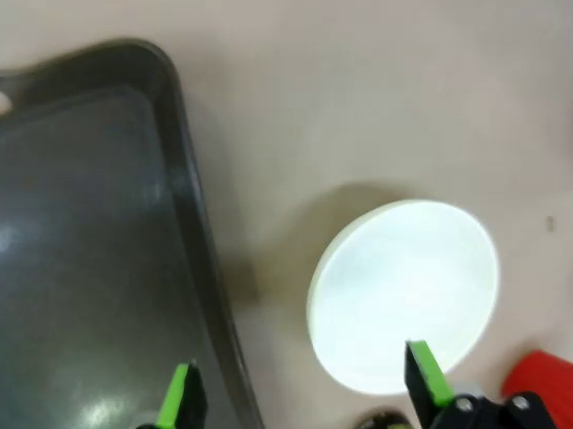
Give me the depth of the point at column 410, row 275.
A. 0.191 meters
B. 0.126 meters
A.
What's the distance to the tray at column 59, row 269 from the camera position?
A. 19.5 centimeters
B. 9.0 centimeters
A.
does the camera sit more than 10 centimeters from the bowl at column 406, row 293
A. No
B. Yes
B.
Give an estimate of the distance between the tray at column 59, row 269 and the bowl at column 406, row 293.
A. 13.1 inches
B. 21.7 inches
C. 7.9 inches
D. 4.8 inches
C.
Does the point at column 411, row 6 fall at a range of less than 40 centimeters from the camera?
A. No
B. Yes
B.
